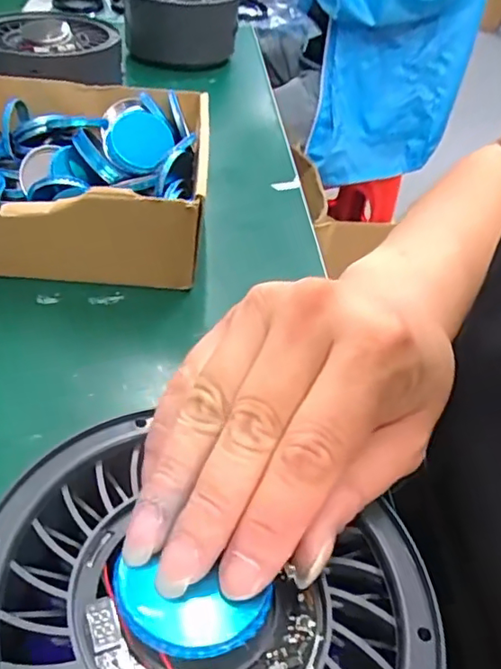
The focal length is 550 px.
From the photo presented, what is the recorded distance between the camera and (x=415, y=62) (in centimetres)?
117.4

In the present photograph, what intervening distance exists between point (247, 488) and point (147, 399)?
156 millimetres

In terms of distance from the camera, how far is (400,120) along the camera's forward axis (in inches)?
47.31

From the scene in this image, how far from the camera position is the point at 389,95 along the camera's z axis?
1186 mm

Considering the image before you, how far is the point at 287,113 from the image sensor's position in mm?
1228

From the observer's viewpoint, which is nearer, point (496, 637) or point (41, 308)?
point (496, 637)

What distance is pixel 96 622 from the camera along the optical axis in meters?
0.147

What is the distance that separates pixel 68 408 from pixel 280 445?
16.7cm

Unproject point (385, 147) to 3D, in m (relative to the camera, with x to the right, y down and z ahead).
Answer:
(0.275, -0.387, 1.245)

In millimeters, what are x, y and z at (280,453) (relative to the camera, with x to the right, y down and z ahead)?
(8, 35, 159)

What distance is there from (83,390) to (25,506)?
0.135 meters

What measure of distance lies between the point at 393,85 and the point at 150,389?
108.1 centimetres

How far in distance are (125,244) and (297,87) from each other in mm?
1016

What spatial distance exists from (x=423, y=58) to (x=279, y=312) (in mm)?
1162

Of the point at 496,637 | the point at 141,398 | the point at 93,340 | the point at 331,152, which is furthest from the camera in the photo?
the point at 331,152

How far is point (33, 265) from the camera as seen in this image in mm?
353

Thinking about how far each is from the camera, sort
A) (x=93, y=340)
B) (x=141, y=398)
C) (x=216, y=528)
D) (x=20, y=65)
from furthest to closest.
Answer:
1. (x=20, y=65)
2. (x=93, y=340)
3. (x=141, y=398)
4. (x=216, y=528)

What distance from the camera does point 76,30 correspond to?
552mm

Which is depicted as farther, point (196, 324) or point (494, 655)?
point (196, 324)

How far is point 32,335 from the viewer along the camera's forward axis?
32.7 cm

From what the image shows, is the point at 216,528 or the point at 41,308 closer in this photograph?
the point at 216,528

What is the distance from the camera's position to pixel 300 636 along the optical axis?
0.523 ft

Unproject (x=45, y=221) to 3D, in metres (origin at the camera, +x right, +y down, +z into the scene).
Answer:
(-0.126, -0.068, 0.332)
